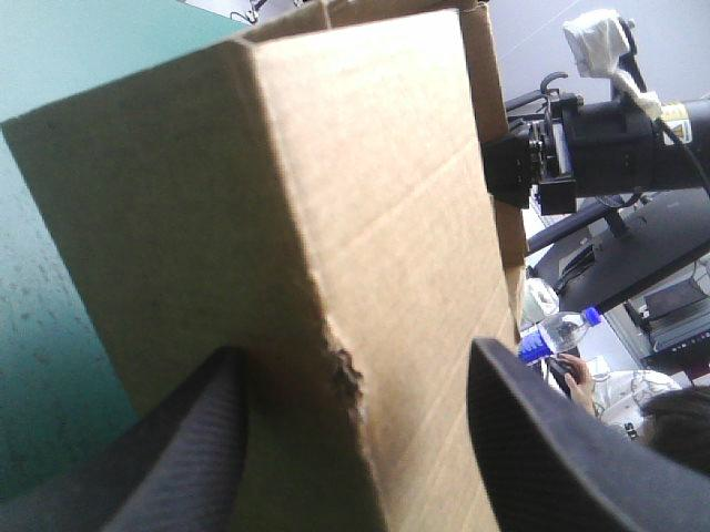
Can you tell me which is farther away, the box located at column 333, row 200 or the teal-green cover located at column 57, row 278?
teal-green cover
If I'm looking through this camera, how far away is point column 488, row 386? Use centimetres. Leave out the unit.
10.2
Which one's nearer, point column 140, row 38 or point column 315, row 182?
point column 315, row 182
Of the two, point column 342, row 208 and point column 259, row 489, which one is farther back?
point column 259, row 489
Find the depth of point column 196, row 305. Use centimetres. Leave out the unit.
12.0
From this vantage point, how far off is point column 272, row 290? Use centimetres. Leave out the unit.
10.7
